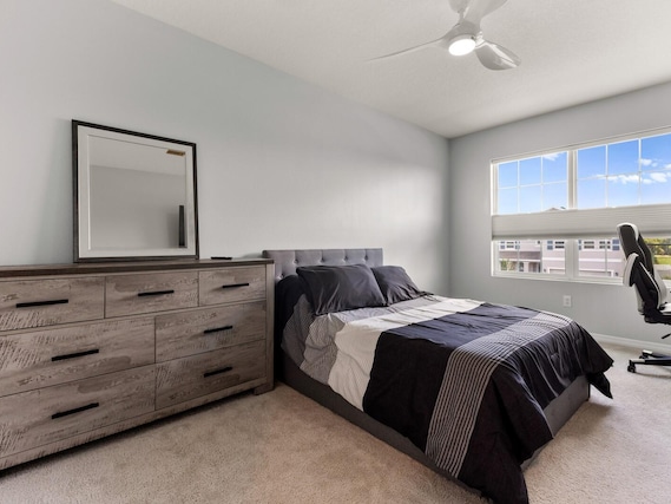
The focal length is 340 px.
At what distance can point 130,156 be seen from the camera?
2.32 meters

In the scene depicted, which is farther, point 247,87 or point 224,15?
point 247,87

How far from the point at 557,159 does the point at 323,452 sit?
4060 mm

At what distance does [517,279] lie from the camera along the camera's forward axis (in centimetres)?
422

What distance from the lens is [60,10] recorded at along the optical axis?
2.09 metres

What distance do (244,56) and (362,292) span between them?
215 centimetres

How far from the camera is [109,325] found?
1848mm

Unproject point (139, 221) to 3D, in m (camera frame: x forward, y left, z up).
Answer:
(2.36, 1.31, 0.21)

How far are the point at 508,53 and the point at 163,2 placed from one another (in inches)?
88.4

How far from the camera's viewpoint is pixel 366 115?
3772 millimetres

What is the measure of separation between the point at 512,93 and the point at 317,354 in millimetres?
3169

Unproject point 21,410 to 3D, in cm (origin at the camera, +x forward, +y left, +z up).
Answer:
(162, 142, -72)

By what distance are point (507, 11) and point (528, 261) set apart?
9.71 ft

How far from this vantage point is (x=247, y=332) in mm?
2372

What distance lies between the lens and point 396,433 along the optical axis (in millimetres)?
1740

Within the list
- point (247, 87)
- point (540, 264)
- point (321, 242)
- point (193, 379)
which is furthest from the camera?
point (540, 264)

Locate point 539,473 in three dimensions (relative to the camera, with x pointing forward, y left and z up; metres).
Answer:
(1.54, -0.96, -1.04)

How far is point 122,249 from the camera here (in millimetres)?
2261

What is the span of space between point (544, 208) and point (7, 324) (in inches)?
188

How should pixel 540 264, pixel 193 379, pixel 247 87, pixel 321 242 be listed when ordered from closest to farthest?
pixel 193 379 → pixel 247 87 → pixel 321 242 → pixel 540 264

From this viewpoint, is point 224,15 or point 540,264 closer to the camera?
point 224,15

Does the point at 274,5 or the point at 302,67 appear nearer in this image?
the point at 274,5

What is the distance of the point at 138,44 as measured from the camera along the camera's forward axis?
234cm
